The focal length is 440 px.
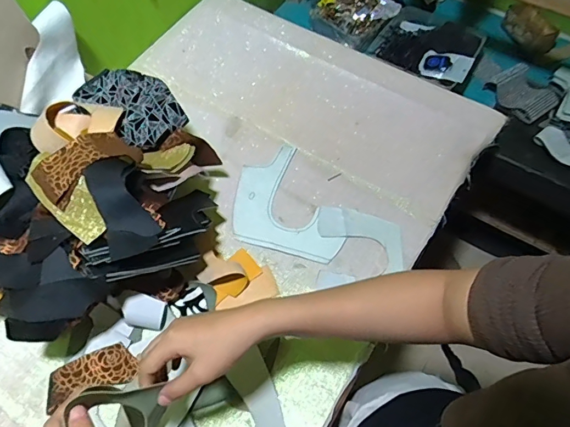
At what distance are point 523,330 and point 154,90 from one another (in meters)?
0.514

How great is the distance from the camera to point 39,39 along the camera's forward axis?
0.588 m

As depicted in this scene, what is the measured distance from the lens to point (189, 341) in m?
0.394

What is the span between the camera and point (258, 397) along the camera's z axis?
1.747ft

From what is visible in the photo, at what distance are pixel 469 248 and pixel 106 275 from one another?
3.880 ft

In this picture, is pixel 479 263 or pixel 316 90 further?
pixel 479 263

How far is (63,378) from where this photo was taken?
1.785ft

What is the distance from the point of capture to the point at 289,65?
78.6cm

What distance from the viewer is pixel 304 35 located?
2.662ft

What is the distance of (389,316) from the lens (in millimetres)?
405

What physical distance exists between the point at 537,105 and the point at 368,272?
1.789 ft

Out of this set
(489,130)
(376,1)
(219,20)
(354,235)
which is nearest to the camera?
(354,235)

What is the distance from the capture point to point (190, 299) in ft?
1.946

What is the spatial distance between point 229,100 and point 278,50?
13.6cm

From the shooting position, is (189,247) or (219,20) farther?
(219,20)

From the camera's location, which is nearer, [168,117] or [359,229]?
[168,117]

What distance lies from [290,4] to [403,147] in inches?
22.51

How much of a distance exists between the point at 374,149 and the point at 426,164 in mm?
87

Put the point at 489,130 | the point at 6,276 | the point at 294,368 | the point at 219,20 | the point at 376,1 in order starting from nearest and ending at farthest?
the point at 6,276 → the point at 294,368 → the point at 489,130 → the point at 219,20 → the point at 376,1

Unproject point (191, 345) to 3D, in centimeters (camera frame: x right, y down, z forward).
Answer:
(-8.4, 11.8, 39.3)

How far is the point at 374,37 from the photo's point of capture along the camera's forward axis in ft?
3.088

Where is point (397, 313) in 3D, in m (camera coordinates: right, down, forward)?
(0.104, 0.092, 0.404)

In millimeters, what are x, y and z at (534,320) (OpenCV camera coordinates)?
(173, 74, 304)
